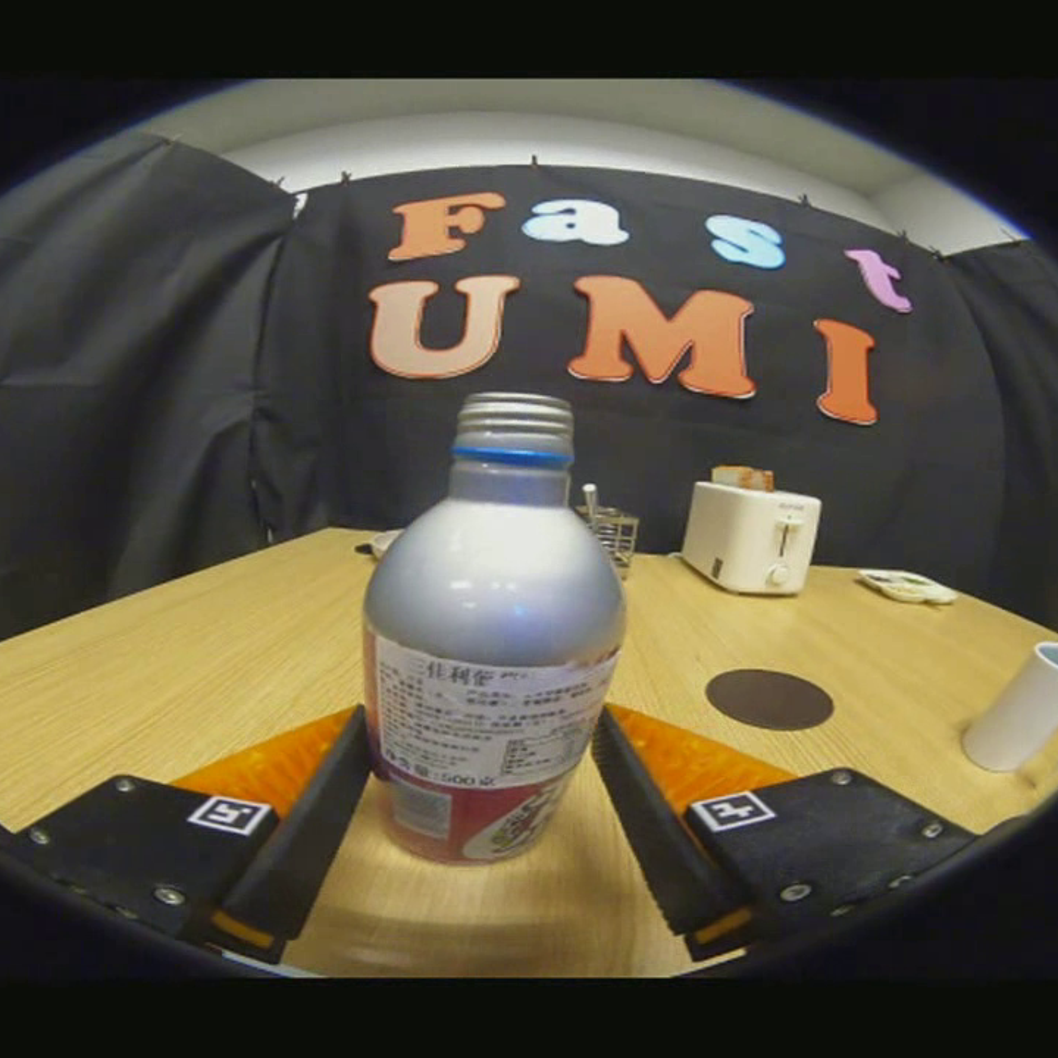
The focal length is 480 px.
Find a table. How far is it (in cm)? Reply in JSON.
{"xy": [178, 676], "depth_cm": 32.0}
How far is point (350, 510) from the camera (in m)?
1.118
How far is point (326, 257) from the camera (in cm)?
100.7
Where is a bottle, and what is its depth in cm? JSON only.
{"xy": [491, 632], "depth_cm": 10.9}
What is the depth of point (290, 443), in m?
1.098
